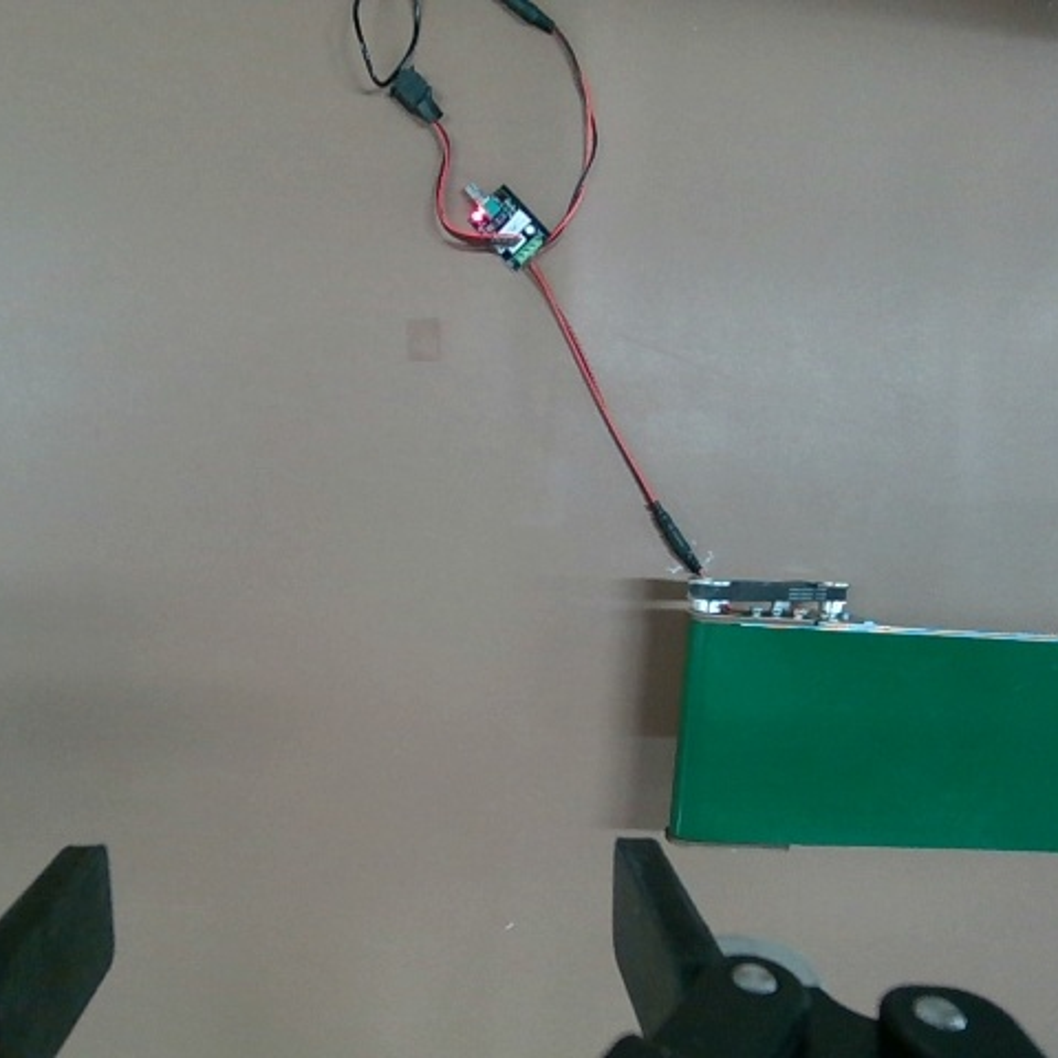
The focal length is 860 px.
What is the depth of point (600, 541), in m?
0.619
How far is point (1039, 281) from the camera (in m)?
0.617
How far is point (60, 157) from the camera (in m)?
0.575
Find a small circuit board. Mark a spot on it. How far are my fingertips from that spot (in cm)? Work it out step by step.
Where the fingertips would meet: at (367, 861), depth ≈ 16.4 cm
Small circuit board: at (499, 214), depth ≈ 58.7 cm
Forward = object depth − fingertip depth = 58.7 − 16.4 = 42.3 cm
Right of the fingertips ≈ 6.4 cm
Down from the fingertips ≈ -28.5 cm
Distance = √(forward² + right² + down²) = √(42.3² + 6.4² + (-28.5)²) = 51.4 cm
